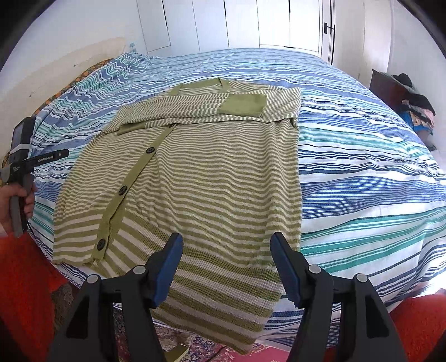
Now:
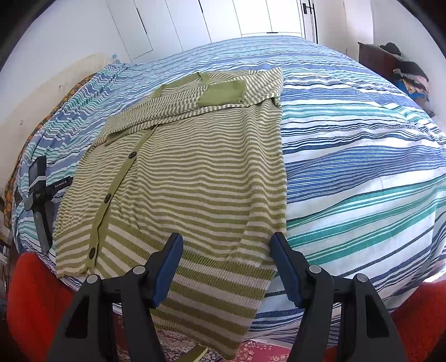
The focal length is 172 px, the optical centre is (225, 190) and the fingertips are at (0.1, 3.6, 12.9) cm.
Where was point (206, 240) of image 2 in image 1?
[228, 246]
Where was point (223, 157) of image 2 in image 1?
[245, 168]
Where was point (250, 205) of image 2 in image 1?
[268, 216]
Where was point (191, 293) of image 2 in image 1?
[216, 295]
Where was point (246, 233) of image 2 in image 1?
[264, 241]
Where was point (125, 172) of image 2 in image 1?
[142, 167]
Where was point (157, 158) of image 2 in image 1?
[178, 158]
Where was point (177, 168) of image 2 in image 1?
[199, 171]
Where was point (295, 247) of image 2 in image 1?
[307, 255]
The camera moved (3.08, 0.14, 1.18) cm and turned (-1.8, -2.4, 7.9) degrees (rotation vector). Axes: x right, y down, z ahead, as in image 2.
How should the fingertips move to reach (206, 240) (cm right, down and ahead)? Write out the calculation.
In image 1: (228, 246)
Lens distortion: small
Corrected for the turn = (228, 246) rotated by (1.8, 2.4, -7.9) degrees = (242, 239)
Parallax in x = 242 − 206 = 36 px
Pixels from centre = 242 − 225 = 17 px
Depth = (focal length × move right − pixels from centre × move ahead) / parallax = (172 × 3.08 − 17 × 1.18) / 36 = (529.76 − 20.06) / 36 = 509.7 / 36 = 14.2 cm
Right of the camera ≈ -1.6 cm
Down from the camera ≈ 4.3 cm
From the fingertips = (right, down, depth) − fingertips = (-1.6, 4.3, 14.2) − (0.1, 3.6, 12.9) = (-1.7, 0.7, 1.3) cm
Would the fingertips close on that exact spot? maybe
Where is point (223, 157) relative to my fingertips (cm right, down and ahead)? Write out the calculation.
In image 1: (245, 168)
Lens distortion: small
Corrected for the turn = (245, 168) rotated by (1.8, 2.4, -7.9) degrees = (249, 159)
Parallax in x = 249 − 223 = 26 px
Pixels from centre = 249 − 225 = 24 px
Depth = (focal length × move right − pixels from centre × move ahead) / parallax = (172 × 3.08 − 24 × 1.18) / 26 = (529.76 − 28.32) / 26 = 501.44 / 26 = 19.3 cm
Right of the camera = (x − centre x) × depth / focal length = (223 − 225) × 19.3 / 172 = -0.2 cm
Down from the camera = (y − centre y) × depth / focal length = (157 − 190) × 19.3 / 172 = -3.7 cm
From the fingertips = (right, down, depth) − fingertips = (-0.2, -3.7, 19.3) − (0.1, 3.6, 12.9) = (-0.3, -7.3, 6.4) cm
Would the fingertips close on that exact spot? no
